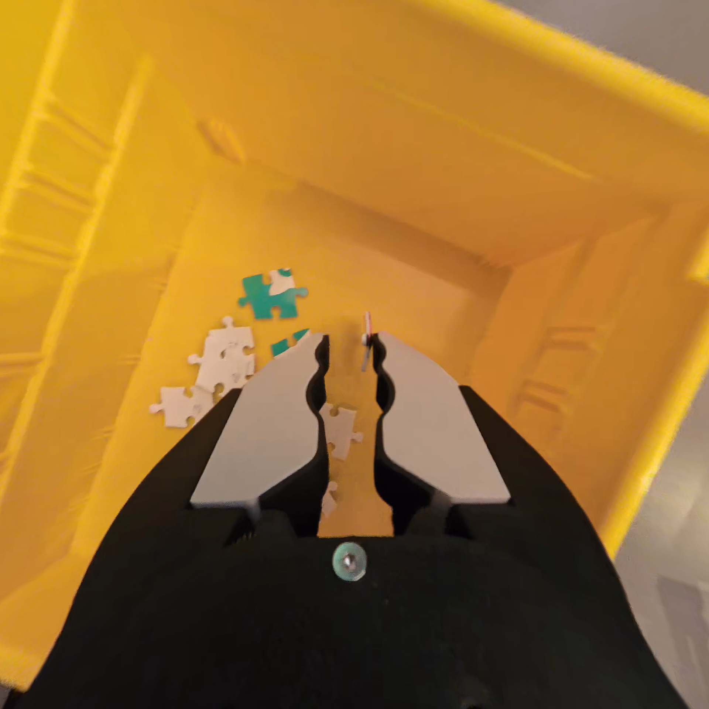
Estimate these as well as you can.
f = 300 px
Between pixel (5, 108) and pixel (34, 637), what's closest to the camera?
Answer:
Pixel (5, 108)
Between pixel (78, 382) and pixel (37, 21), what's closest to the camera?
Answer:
Pixel (37, 21)
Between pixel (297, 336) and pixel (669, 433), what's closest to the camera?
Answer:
Pixel (669, 433)
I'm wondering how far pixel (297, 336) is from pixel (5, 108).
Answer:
About 12.6 centimeters
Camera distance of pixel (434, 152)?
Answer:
About 11.2 centimeters
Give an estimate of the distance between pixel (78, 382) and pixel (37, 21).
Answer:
About 13.4 centimeters
